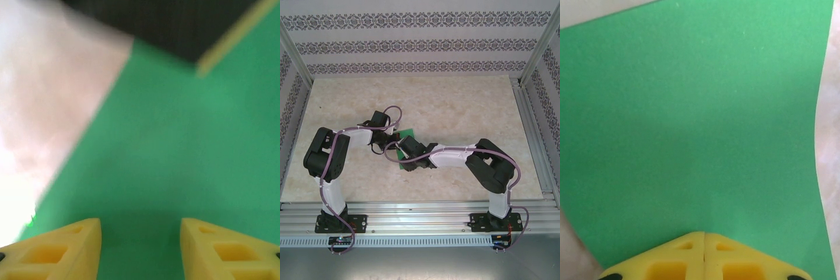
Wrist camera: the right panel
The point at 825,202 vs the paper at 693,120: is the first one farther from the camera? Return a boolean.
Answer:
True
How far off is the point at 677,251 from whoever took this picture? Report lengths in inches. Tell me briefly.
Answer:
The point at 677,251 sits 2.9 in from the camera.
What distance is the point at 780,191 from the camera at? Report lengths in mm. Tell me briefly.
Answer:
The depth of the point at 780,191 is 113 mm.
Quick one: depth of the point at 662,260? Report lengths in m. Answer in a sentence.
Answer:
In this image, the depth of the point at 662,260 is roughly 0.071 m.
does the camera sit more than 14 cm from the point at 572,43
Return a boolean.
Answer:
False
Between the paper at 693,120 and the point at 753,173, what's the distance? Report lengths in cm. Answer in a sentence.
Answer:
In the real scene, the paper at 693,120 and the point at 753,173 are separated by 3.5 cm, point to point.
